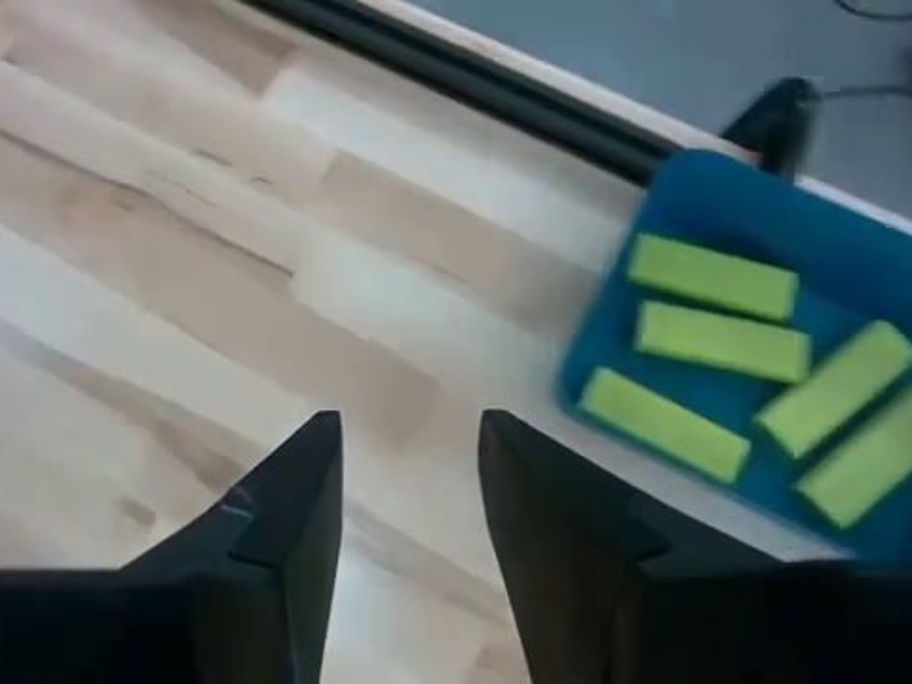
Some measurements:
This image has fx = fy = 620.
Input: Width of the yellow-green block @ column 627, row 407 please.
Output: 2 cm
Input: Okay, and how long is the yellow-green block @ column 627, row 407?
A. 3 cm
B. 5 cm
C. 8 cm
Output: C. 8 cm
